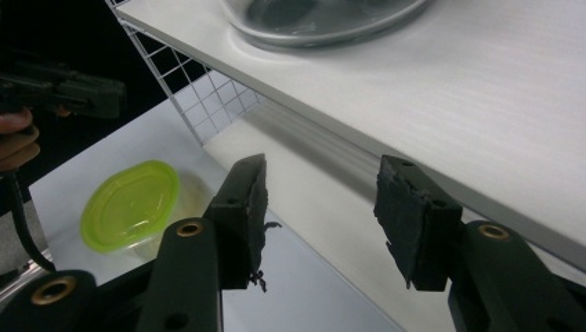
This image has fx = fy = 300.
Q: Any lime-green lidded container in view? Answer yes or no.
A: Yes
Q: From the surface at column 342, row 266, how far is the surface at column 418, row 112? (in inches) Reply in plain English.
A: My estimate is 7.6 in.
